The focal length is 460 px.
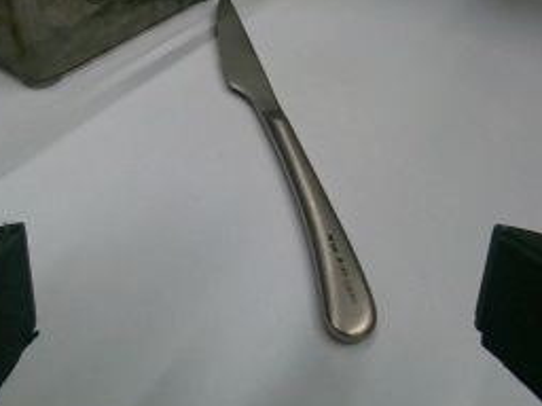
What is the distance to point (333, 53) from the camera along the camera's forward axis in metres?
0.281

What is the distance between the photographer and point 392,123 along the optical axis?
243 mm

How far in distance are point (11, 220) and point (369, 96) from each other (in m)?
0.188

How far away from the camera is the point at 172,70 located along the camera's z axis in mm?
238

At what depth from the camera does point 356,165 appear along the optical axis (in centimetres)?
21.6

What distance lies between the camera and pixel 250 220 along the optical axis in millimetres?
181

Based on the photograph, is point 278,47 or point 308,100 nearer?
point 308,100

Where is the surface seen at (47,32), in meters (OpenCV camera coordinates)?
(-0.100, -0.076, 0.195)

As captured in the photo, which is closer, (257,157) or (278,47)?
(257,157)

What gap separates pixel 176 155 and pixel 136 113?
0.034 meters

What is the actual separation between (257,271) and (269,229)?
0.021 m

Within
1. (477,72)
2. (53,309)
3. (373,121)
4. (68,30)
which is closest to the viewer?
(53,309)

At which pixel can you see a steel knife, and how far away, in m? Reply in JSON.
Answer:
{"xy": [295, 178], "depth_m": 0.196}

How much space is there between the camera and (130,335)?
0.456 feet

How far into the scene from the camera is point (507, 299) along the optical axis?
0.086 meters

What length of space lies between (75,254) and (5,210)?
0.034m

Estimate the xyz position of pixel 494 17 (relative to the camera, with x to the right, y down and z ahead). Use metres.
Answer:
(0.160, -0.134, 0.355)

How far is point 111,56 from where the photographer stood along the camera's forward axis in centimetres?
23.6
